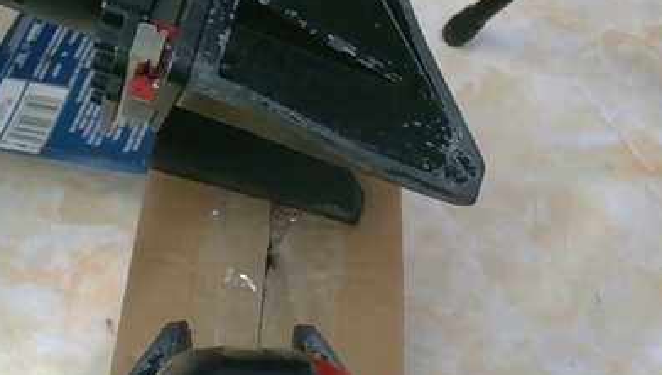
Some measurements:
- Next: depth of the point at <424, 267> minus depth of the point at <134, 2>. Use a full sentence.
- From the viewpoint, the point at <424, 267> is farther than the point at <134, 2> by approximately 21.9 cm.
- If I'm looking through this camera, how far away is the point at <188, 156>? Use a full sentence.
- Seen from the camera, the point at <188, 156> lies at a depth of 25.2 cm.
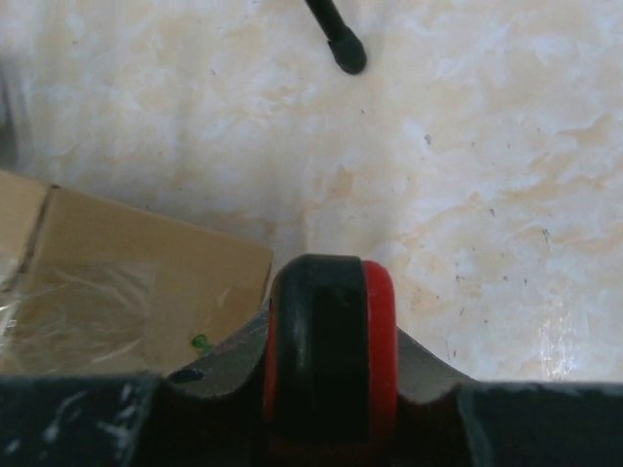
- Next: depth of the point at <414, 49> minus depth of the point at <587, 183>. Use a full sentence.
- From the viewpoint, the point at <414, 49> is farther than the point at <587, 183> by approximately 4.0 cm.
- If I'm looking through this camera, how far away is the point at <559, 158>? Use a full sentence.
- Seen from the camera, the point at <559, 158> lies at a depth of 22.2 cm.
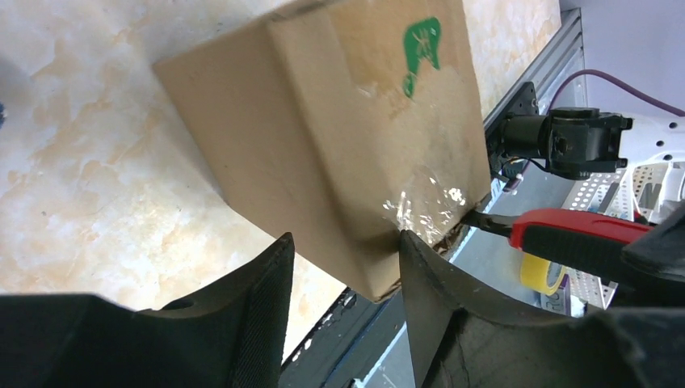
- Next: depth of the point at <513, 155> minus depth of the point at <344, 148>. Use a full sentence.
- From the viewpoint, the point at <513, 155> is farther than the point at <344, 148> by approximately 39.6 cm.
- If I'm looking through this camera, how far away is the point at <356, 90>? Use a full sentence.
- Seen from the camera, the point at <356, 90> lies at a depth of 12.4 cm.
